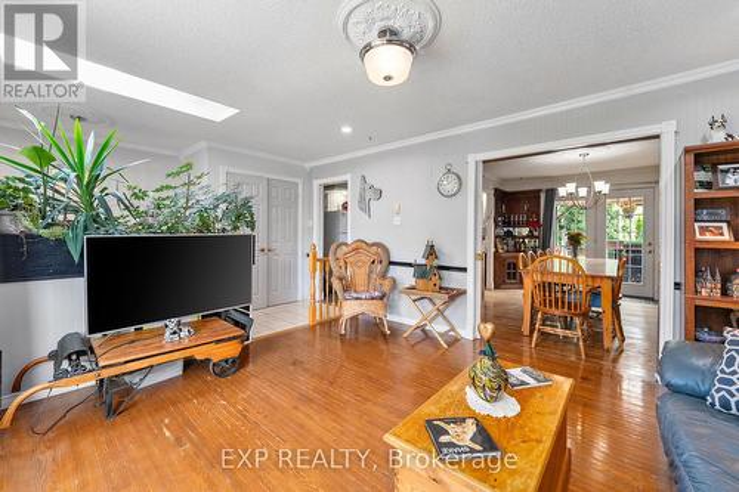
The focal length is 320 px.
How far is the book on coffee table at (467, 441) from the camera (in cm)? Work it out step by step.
Edges: (425, 421), (500, 454)
Real size ≈ 28.6 cm
Size in the image = √((500 − 425)² + (454 − 421)²) = 82 px
Depth = focal length × real size / size in the image = 320 × 28.6 / 82 = 111.6 cm
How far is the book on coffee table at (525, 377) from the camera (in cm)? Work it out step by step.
Edges: (508, 383), (551, 378)
Real size ≈ 21.4 cm
Size in the image = √((551 − 508)² + (383 − 378)²) = 43 px
Depth = focal length × real size / size in the image = 320 × 21.4 / 43 = 159.3 cm
